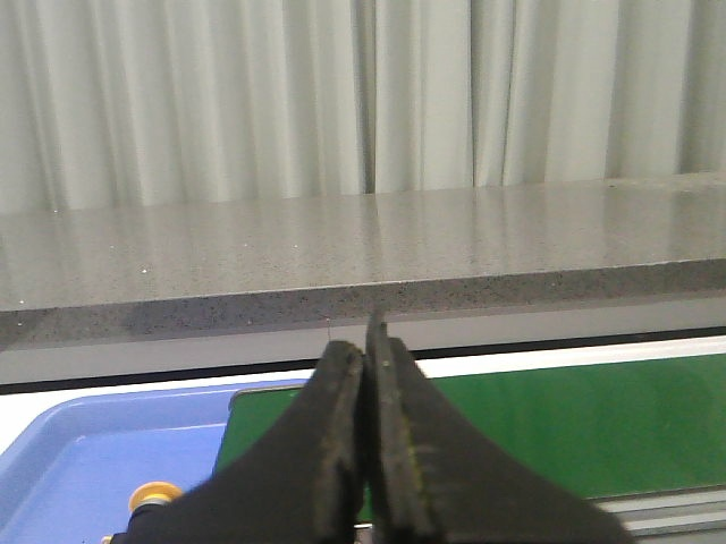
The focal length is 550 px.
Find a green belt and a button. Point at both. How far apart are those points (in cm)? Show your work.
Green belt: pixel (567, 419), depth ≈ 37.9 cm
Button: pixel (154, 495), depth ≈ 38.0 cm
Difference in the image plane ≈ 28.4 cm
Depth difference = 38.0 - 37.9 = 0.1 cm
Total distance = √(difference in the image plane² + depth difference²) = √(28.4² + 0.1²) = 28.4 cm
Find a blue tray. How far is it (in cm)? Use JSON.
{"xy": [81, 453], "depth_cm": 48.4}
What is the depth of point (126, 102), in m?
1.124
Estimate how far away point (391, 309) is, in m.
0.612
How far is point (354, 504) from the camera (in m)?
0.088
